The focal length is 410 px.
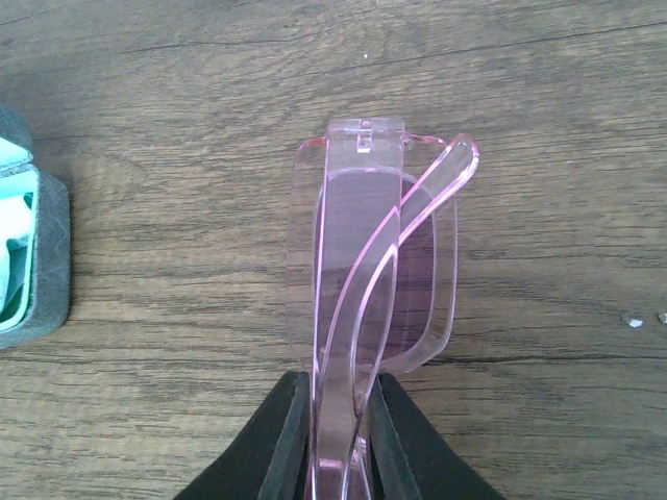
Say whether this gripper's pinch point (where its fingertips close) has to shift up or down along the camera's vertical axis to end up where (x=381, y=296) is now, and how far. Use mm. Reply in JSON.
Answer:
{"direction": "up", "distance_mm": 23}

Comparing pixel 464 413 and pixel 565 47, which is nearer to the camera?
pixel 464 413

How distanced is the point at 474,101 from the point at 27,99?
0.206 metres

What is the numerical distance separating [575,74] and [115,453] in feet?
0.663

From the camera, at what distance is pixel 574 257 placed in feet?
0.398

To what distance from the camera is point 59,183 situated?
0.167m

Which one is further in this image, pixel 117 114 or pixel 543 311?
pixel 117 114

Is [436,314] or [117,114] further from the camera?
[117,114]

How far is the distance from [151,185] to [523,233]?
0.458ft

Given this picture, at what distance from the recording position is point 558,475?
0.106m

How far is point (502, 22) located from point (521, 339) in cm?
11.7

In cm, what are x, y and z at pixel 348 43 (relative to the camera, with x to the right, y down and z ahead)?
(0.7, -8.4, 16.4)

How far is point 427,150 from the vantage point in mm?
143

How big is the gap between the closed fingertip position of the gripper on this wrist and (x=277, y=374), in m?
0.040

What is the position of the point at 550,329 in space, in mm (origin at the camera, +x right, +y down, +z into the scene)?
(64, 23, 117)

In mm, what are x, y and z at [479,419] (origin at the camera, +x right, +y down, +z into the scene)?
(42, 48, 114)

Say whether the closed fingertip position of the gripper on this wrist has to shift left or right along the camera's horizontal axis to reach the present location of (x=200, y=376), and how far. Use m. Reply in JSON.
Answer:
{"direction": "left", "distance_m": 0.045}

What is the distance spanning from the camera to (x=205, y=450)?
0.128 metres

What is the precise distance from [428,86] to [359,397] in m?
0.114

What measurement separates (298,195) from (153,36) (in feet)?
0.380

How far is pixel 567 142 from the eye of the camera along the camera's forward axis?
0.132m

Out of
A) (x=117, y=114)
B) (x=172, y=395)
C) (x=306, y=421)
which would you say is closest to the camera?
(x=306, y=421)

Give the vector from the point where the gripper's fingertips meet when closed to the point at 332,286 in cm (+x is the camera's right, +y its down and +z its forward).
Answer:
(-0.1, -2.6, 0.2)

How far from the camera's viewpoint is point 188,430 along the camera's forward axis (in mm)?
131

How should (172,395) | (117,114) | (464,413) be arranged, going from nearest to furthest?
(464,413) → (172,395) → (117,114)

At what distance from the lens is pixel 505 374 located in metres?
0.116

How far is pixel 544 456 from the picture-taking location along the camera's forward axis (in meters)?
0.108
